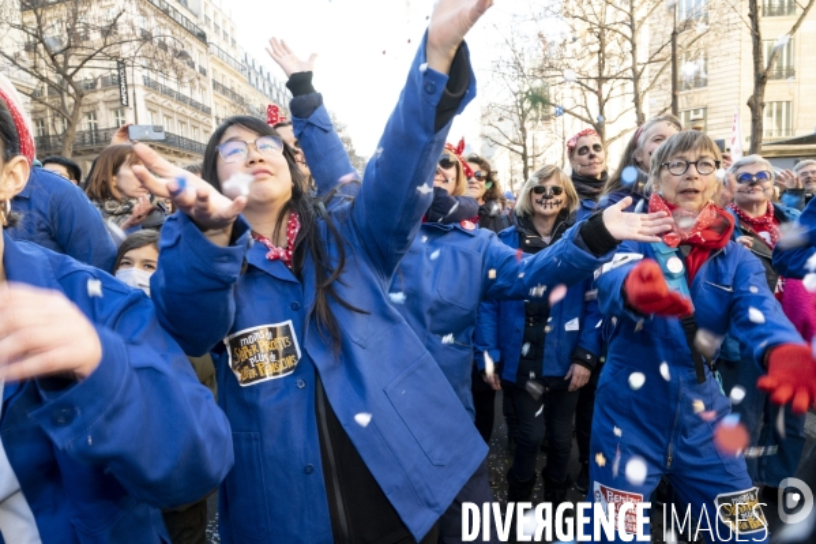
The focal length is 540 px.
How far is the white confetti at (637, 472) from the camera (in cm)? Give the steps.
Edge pixels: (636, 455), (636, 485)
Actual size ≈ 12.3 cm
Size in pixels = 485 − 455 = 30 px
Distance from the camera = focal length × actual size / size in pixels = 540 × 12.3 / 30 = 221.4 cm
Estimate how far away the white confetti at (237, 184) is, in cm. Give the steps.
Edge pixels: (222, 185), (250, 185)
Actual size ≈ 9.5 cm
Size in pixels = 250 − 222 = 28 px
Distance from the camera = focal length × actual size / size in pixels = 540 × 9.5 / 28 = 183.2 cm
